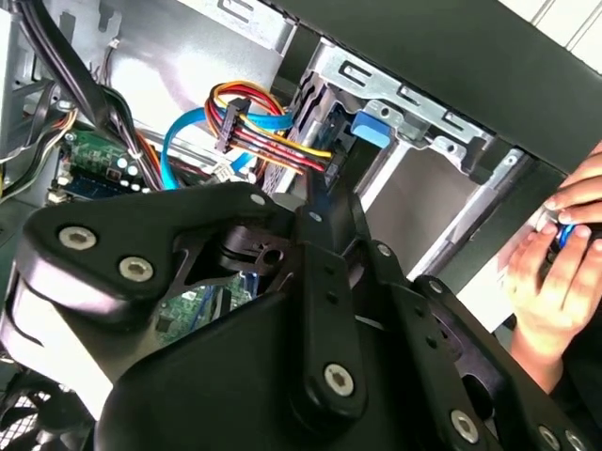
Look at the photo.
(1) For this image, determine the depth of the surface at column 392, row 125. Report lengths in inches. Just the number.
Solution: 6.2
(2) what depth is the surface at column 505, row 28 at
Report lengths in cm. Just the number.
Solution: 12.6
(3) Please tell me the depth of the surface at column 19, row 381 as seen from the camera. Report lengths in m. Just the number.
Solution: 0.338
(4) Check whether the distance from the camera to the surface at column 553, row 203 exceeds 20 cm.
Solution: yes
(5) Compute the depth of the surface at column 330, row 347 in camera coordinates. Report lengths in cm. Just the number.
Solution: 7.0
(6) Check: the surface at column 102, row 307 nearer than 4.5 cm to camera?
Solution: no
